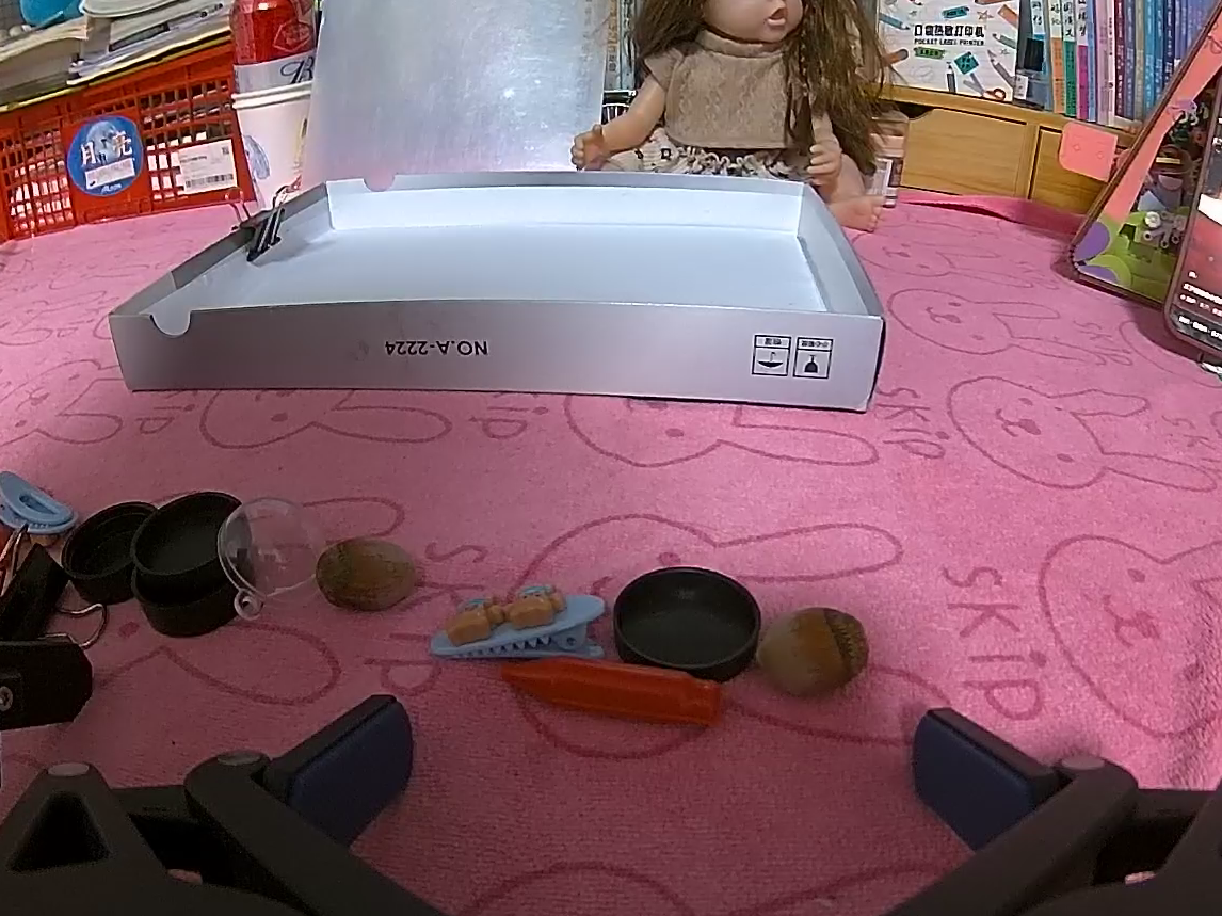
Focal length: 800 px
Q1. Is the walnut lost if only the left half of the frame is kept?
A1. yes

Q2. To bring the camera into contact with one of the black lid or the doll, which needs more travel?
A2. the doll

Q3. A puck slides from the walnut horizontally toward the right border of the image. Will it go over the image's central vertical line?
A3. no

